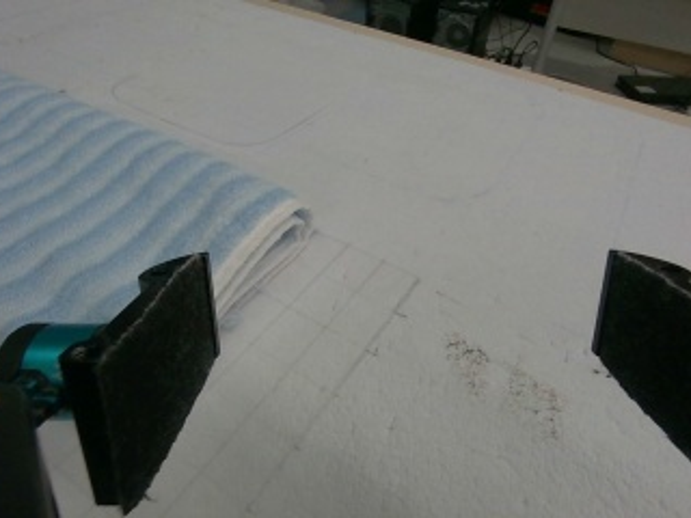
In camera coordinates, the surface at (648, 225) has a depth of 256 mm.
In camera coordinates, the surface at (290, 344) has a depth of 189 mm.
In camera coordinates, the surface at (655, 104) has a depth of 1864 mm.
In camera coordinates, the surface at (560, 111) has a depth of 353 mm.
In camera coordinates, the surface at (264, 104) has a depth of 335 mm.
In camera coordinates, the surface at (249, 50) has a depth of 405 mm.
